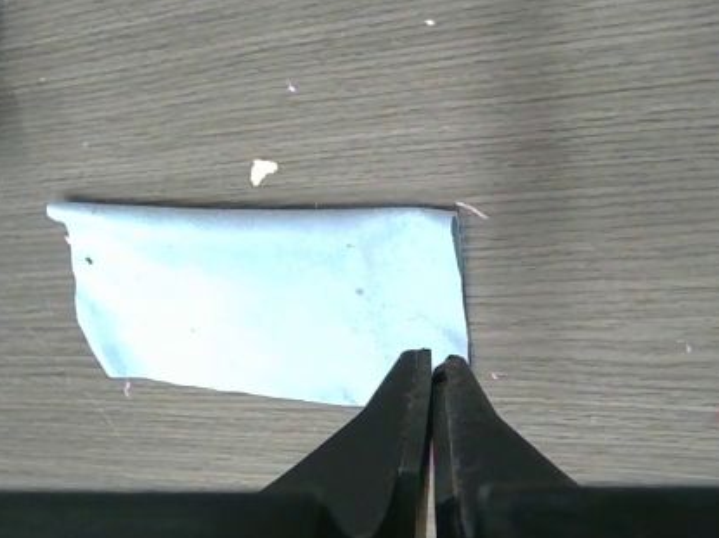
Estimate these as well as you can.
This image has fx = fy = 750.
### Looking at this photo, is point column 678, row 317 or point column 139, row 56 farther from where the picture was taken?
Point column 139, row 56

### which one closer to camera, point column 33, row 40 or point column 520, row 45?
Point column 520, row 45

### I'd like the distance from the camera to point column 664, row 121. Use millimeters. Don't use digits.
One hundred seventy-nine millimetres

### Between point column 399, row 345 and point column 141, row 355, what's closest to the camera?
Point column 399, row 345

